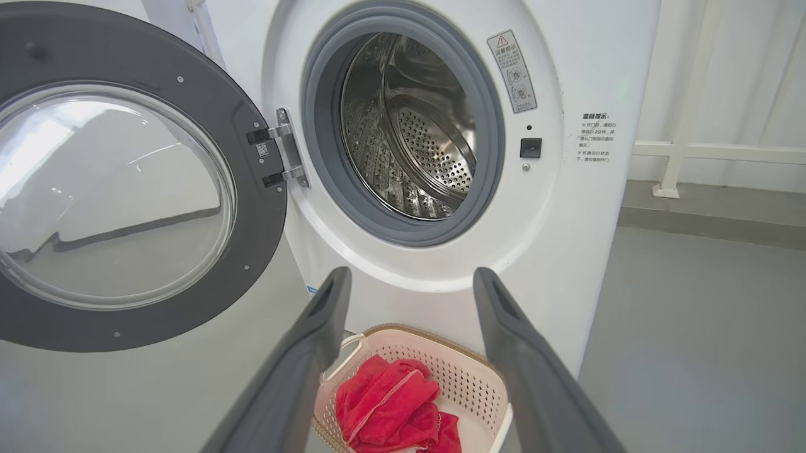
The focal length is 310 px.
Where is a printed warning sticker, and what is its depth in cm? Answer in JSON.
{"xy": [502, 43], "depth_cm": 29.8}
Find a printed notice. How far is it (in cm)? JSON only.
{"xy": [597, 129], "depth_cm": 27.9}
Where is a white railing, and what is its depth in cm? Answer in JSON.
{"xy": [675, 150], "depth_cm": 84.3}
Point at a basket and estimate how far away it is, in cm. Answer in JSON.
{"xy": [474, 398], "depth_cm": 49.0}
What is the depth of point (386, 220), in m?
0.53
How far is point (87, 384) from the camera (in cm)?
68.3
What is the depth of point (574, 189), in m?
0.31
